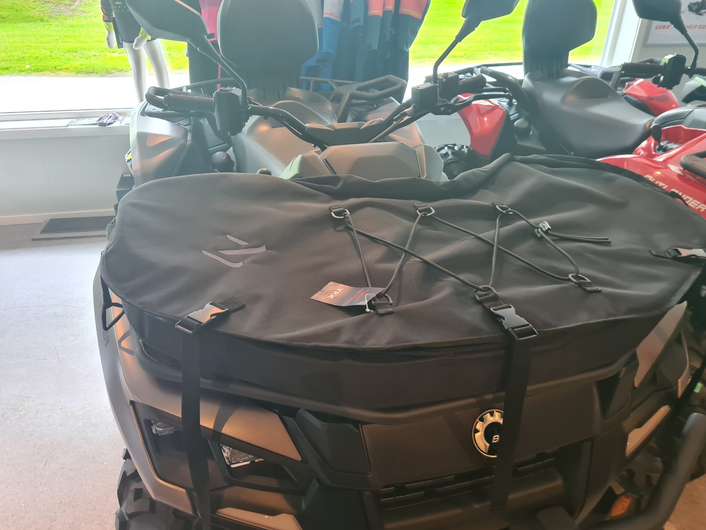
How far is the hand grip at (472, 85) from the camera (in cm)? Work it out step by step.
Endpoints: (457, 88), (486, 80)
Actual size ≈ 7.8 cm
Size in the image = √((486 - 457)² + (88 - 80)²) = 30 px
Focal length ≈ 530 px
Depth = focal length · actual size / size in the image = 530 · 7.8 / 30 = 137.8 cm
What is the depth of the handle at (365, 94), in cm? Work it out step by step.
Endpoints: (334, 107), (406, 83)
Actual size ≈ 28.1 cm
Size in the image = √((406 - 334)² + (107 - 83)²) = 76 px
Depth = focal length · actual size / size in the image = 530 · 28.1 / 76 = 196.0 cm
